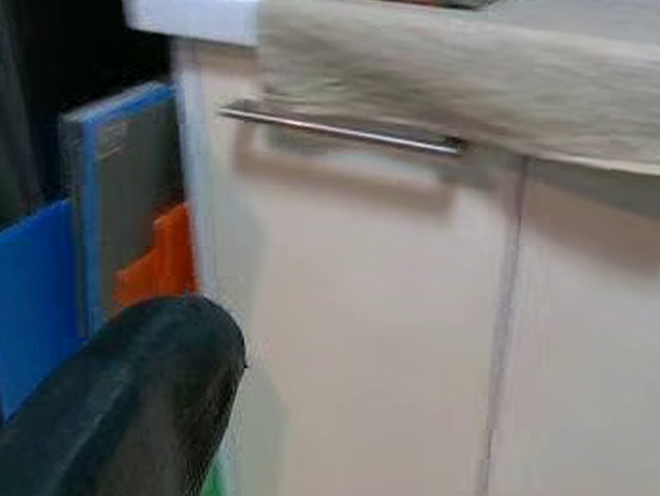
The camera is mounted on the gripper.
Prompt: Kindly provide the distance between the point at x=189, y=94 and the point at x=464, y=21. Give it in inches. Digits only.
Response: 10.2

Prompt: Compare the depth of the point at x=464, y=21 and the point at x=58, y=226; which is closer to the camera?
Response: point at x=464, y=21

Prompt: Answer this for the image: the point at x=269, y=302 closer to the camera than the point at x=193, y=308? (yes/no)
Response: no

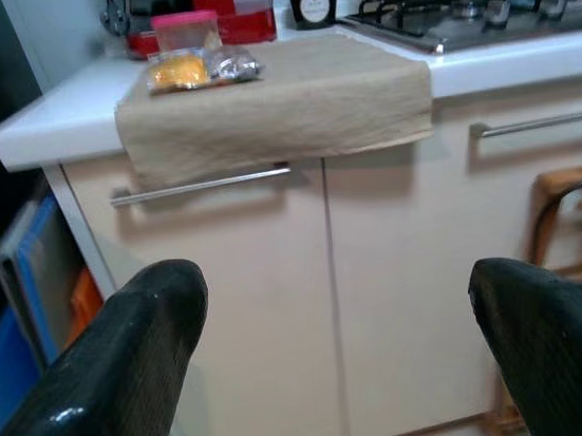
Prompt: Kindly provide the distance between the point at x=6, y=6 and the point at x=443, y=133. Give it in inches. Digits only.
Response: 34.8

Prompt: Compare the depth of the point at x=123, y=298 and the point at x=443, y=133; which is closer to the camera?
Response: point at x=123, y=298

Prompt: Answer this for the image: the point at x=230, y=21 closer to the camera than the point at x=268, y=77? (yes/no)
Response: no

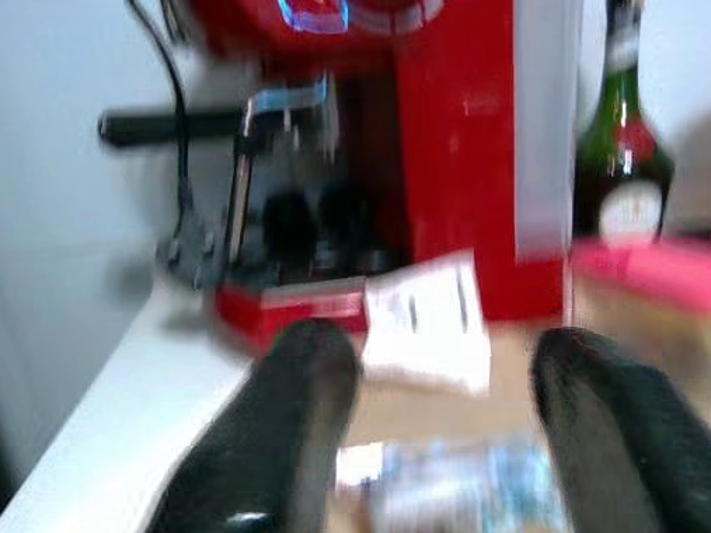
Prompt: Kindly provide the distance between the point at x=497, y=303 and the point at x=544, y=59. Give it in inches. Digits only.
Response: 6.1

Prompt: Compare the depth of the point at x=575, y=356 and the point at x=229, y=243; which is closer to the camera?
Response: point at x=575, y=356

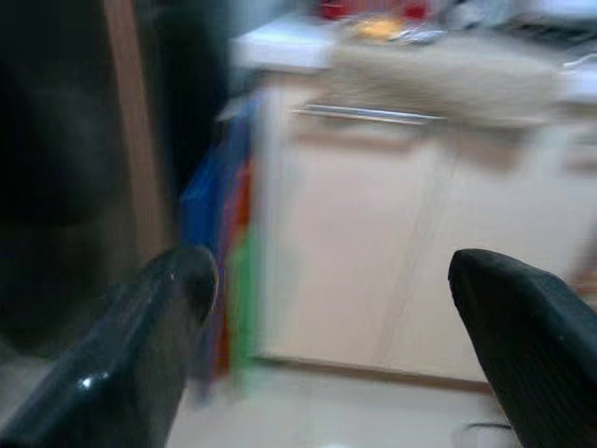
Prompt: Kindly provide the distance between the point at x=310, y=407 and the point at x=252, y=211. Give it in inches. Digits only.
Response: 19.8

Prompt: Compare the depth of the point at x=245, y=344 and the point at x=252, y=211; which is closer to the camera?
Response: point at x=252, y=211

